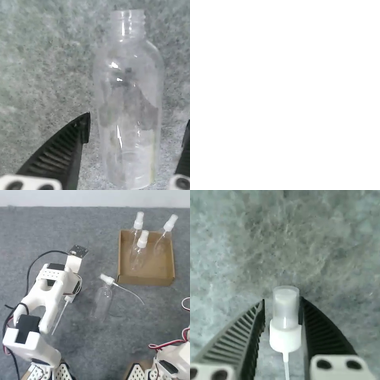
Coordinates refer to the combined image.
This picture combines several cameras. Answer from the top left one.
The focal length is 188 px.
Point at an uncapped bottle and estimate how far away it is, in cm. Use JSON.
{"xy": [127, 94], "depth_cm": 12.7}
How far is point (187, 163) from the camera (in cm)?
9.0
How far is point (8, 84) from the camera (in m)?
0.142
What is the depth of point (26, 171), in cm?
7.9
